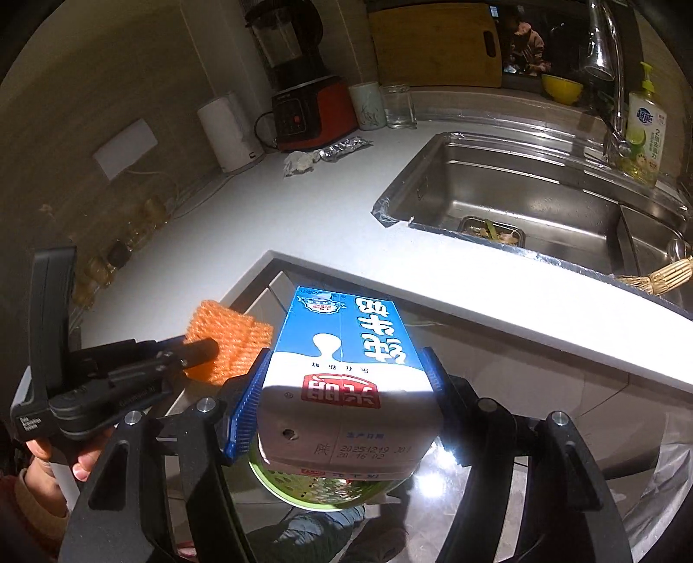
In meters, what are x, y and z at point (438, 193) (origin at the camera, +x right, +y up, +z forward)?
(0.212, 0.209, 0.561)

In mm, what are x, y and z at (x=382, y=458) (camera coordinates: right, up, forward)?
(13, -62, 81)

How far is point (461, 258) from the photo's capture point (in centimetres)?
27.2

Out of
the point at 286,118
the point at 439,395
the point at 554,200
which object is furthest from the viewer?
the point at 286,118

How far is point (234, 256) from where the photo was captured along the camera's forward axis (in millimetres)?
395

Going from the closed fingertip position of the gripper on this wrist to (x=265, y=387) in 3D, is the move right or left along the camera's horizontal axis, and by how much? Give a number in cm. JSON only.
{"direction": "left", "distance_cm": 2.8}

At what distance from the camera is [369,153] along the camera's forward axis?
534 mm

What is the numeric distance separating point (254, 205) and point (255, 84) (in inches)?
18.04

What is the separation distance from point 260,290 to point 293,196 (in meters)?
0.197

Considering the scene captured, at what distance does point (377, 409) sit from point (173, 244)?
24.18 inches

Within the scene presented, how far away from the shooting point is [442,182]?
0.573m

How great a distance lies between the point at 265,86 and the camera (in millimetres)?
631

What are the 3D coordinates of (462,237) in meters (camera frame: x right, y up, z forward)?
(0.138, 0.056, 0.292)

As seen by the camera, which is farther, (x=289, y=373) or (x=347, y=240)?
(x=347, y=240)

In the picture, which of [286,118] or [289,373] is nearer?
[289,373]

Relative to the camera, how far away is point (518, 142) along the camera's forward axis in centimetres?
44.7

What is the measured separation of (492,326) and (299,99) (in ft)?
2.153

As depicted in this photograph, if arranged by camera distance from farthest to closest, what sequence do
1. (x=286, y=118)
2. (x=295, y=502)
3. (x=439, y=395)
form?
(x=286, y=118)
(x=295, y=502)
(x=439, y=395)

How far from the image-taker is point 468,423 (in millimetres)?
69

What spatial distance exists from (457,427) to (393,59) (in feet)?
3.070

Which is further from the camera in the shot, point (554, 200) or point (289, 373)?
point (554, 200)

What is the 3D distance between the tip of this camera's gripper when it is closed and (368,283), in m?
0.173

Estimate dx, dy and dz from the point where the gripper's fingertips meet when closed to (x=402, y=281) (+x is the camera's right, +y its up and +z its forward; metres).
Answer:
(0.058, 0.040, 0.145)

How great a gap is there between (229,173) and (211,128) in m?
0.159

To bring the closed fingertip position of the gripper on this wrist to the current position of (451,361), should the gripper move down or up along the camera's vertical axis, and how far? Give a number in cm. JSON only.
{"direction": "down", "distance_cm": 6.9}

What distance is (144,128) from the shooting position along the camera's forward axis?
1.654 ft

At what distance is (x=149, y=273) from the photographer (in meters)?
0.471
